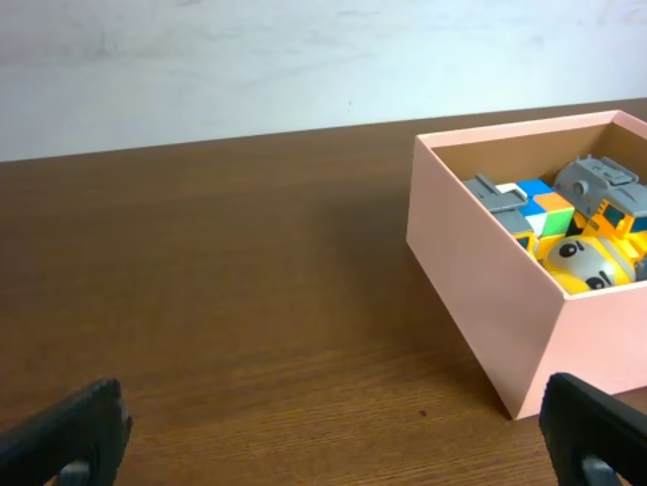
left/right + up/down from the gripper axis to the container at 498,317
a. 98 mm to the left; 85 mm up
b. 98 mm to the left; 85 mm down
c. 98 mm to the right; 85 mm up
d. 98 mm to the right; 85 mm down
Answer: d. 98 mm to the right; 85 mm down
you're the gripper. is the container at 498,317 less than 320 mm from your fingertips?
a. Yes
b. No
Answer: a. Yes
